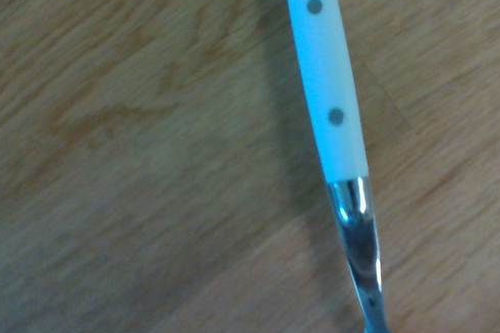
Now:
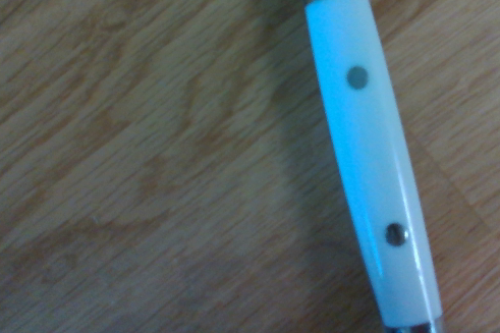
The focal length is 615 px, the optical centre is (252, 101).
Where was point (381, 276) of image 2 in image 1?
[325, 145]
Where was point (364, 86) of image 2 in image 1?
[319, 11]
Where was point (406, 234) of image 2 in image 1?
[344, 117]
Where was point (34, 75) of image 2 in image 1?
[89, 2]
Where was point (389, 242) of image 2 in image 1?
[331, 122]
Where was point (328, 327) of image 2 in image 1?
[290, 189]
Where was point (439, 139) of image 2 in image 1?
[377, 59]
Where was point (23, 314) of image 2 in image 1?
[73, 168]
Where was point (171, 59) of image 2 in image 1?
out of view
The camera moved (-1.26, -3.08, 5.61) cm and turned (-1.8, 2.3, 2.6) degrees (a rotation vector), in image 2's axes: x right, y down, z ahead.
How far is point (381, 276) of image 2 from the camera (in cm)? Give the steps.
Match in image 1: (325, 145)
Lens distortion: small
Without the rotation = (325, 145) rotated by (1.8, -2.3, -2.6) degrees = (301, 123)
Disparity in y = 123 - 276 = -153 px
Pixels from centre = 123 - 101 = 22 px
Depth = (focal length × move down - pixels from centre × move ahead) / disparity = (615 × (-3.08) - 22 × 5.61) / (-153) = (-1894.2 - 123.42) / (-153) = -2017.62 / (-153) = 13.2 cm
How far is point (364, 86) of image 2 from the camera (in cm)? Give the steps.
Match in image 1: (319, 11)
Lens distortion: small
Without the rotation = (319, 11) rotated by (1.8, -2.3, -2.6) degrees = (290, -11)
Disparity in y = -11 - 86 = -97 px
Pixels from centre = -11 - 101 = -112 px
Depth = (focal length × move down - pixels from centre × move ahead) / disparity = (615 × (-3.08) - (-112) × 5.61) / (-97) = (-1894.2 - (-628.32)) / (-97) = -1265.88 / (-97) = 13.1 cm
